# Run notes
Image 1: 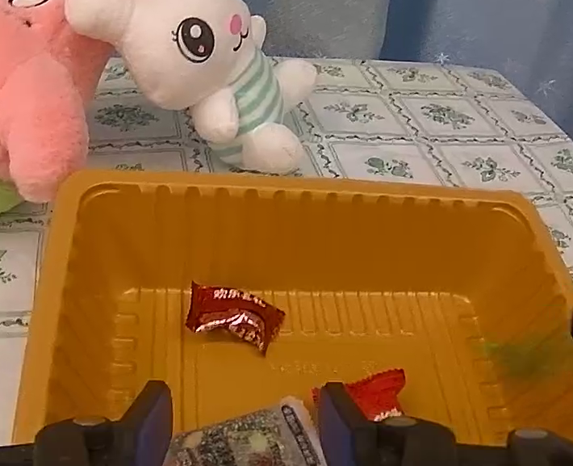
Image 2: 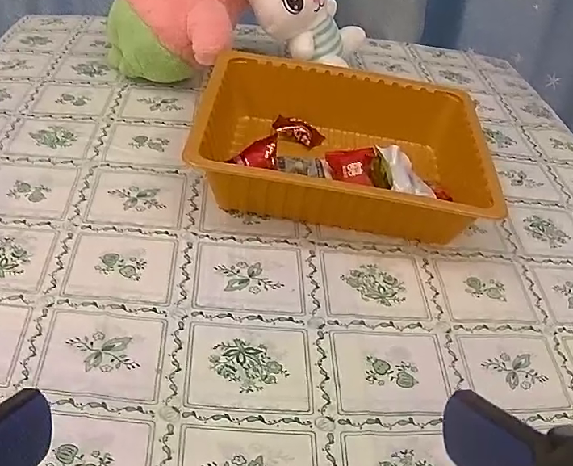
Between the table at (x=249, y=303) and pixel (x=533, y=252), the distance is 281mm.
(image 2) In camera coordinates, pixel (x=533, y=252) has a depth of 541mm.
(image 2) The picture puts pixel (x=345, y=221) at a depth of 517mm.
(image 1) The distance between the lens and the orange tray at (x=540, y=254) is 317mm.
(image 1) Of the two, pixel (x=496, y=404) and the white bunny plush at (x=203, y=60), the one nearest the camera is pixel (x=496, y=404).
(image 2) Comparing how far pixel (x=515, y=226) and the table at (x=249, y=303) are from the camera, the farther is pixel (x=515, y=226).
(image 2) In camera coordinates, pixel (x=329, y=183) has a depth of 469mm.
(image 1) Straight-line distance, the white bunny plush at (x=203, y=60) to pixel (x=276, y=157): 84mm.
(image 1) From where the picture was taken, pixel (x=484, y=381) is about 325mm away.
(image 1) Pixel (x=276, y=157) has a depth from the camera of 407mm.
